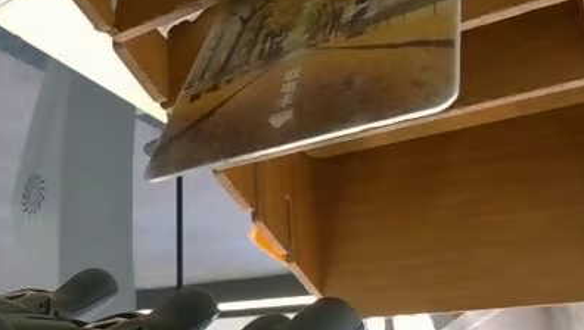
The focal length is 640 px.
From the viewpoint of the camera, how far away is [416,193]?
0.779ft

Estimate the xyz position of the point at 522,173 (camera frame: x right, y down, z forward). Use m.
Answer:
(0.073, 0.003, 0.226)

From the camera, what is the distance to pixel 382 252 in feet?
0.78

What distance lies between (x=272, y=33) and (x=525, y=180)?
0.425 feet

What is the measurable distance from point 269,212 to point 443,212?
61mm

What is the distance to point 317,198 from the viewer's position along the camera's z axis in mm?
252

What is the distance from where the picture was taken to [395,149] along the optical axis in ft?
0.80

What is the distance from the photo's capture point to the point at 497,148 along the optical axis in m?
0.23

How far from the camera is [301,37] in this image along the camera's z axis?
0.12 m

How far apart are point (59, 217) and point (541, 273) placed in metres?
1.18

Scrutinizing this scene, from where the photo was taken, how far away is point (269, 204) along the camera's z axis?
0.21m

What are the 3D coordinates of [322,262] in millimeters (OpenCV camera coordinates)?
(10, 37, 244)

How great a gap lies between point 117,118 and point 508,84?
137.2cm

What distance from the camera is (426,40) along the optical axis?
101mm

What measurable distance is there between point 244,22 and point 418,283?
4.99 inches

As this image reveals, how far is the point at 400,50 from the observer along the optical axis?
10.2 centimetres

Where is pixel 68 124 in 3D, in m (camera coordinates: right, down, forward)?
(-0.486, -0.090, 1.326)
